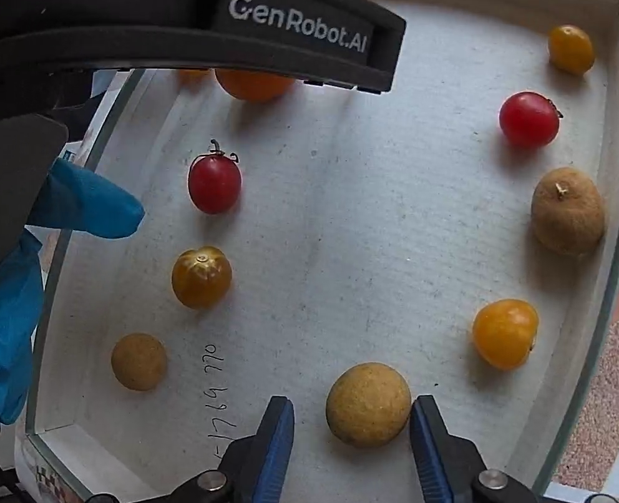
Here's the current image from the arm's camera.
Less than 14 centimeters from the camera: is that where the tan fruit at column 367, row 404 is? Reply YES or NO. YES
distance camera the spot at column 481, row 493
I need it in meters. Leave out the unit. 0.061
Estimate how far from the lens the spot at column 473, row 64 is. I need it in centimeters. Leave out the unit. 13.7
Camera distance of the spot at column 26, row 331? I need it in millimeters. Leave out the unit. 76
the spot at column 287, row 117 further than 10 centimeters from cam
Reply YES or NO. YES
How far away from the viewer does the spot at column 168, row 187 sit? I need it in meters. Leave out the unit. 0.174
